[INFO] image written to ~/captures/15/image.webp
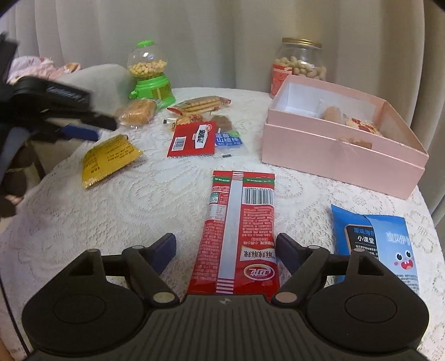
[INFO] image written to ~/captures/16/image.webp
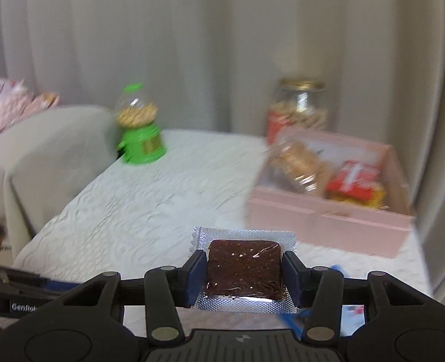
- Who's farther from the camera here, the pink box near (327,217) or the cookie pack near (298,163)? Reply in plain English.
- The cookie pack, I'd say.
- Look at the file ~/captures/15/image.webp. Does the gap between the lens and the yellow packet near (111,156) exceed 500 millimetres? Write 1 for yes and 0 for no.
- 0
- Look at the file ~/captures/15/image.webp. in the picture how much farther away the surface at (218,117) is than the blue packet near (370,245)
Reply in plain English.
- It's 183 millimetres deeper.
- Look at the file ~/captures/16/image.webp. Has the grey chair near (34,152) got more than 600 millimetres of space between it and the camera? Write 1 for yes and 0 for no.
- 0
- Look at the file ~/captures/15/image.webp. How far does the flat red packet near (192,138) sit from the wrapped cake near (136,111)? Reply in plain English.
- It comes to 122 millimetres.
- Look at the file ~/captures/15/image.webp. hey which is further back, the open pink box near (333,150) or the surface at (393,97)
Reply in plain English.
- The surface at (393,97) is further.
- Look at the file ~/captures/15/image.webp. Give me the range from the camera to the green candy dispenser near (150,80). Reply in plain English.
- Roughly 360 millimetres from the viewpoint.
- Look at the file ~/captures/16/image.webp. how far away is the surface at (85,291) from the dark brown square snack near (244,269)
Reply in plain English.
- They're about 72 millimetres apart.
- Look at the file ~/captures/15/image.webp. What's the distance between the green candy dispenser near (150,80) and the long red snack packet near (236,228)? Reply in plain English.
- That's roughly 344 millimetres.
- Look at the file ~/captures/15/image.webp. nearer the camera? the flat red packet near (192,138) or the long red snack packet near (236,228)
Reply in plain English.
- The long red snack packet is closer to the camera.
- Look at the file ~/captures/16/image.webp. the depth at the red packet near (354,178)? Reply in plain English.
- 348 millimetres, roughly.
